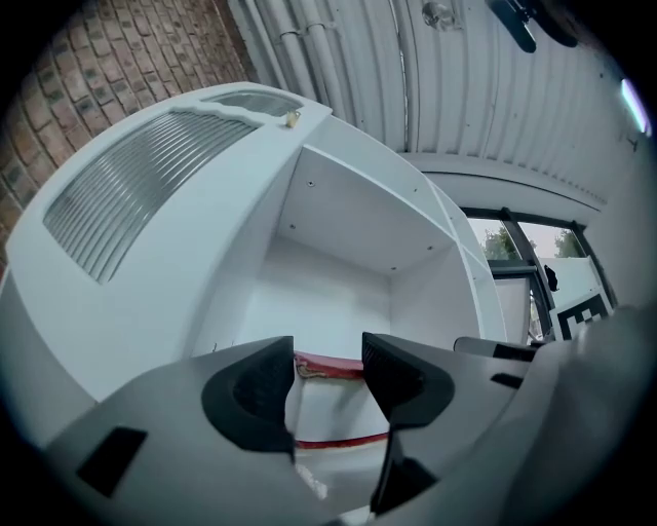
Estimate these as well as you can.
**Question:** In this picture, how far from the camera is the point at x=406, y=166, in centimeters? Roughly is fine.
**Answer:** 48cm

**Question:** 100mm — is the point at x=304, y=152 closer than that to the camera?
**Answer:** no

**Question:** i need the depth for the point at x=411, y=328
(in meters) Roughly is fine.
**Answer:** 0.36m

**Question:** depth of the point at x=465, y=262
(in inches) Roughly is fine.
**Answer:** 11in

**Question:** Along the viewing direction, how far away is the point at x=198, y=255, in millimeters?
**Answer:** 75mm

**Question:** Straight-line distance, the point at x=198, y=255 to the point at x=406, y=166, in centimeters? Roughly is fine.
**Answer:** 64cm

